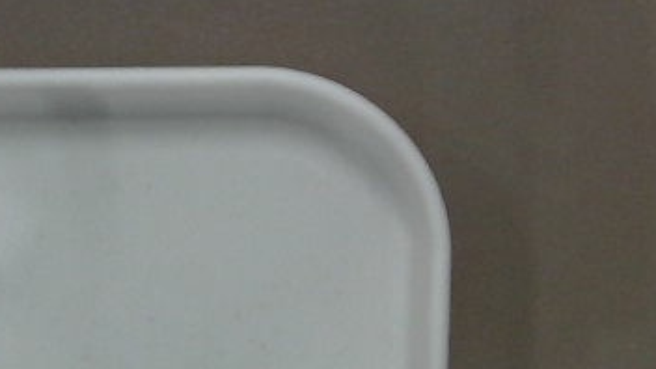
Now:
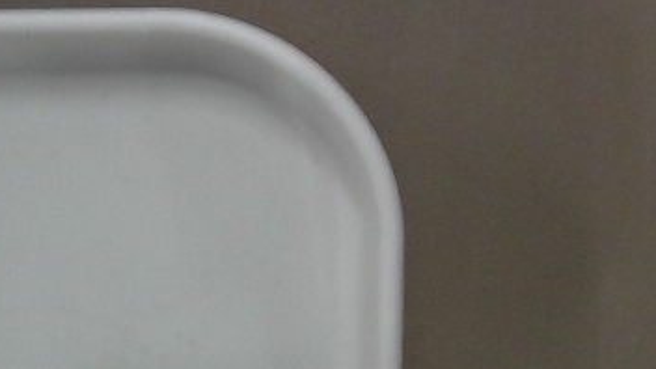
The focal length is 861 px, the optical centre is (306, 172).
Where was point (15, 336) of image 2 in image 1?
[65, 315]
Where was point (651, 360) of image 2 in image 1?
[649, 365]
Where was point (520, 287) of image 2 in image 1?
[533, 292]
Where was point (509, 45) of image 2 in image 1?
[534, 67]
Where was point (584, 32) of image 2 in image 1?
[602, 59]
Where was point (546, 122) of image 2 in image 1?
[564, 139]
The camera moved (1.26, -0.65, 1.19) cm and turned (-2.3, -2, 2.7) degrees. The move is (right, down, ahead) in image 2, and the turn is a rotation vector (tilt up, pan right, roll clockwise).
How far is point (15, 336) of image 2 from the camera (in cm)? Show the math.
In image 1: (65, 315)
Lens distortion: small
Without the rotation = (65, 315) rotated by (2.3, 2, -2.7) degrees = (105, 289)
Shift in x = 105 - 15 = 90 px
Pixels from centre = 105 - 306 = -201 px
Depth = (focal length × move right - pixels from centre × move ahead) / shift = (861 × 1.26 - (-201) × 1.19) / 90 = (1084.86 - (-239.19)) / 90 = 1324.05 / 90 = 14.7 cm
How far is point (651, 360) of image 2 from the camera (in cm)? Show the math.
In image 1: (649, 365)
Lens distortion: small
Without the rotation = (649, 365) rotated by (2.3, 2, -2.7) degrees = (689, 314)
Shift in y = 314 - 360 = -46 px
Pixels from centre = 314 - 172 = 142 px
Depth = (focal length × move down - pixels from centre × move ahead) / shift = (861 × (-0.65) - 142 × 1.19) / (-46) = (-559.65 - 168.98) / (-46) = -728.63 / (-46) = 15.8 cm
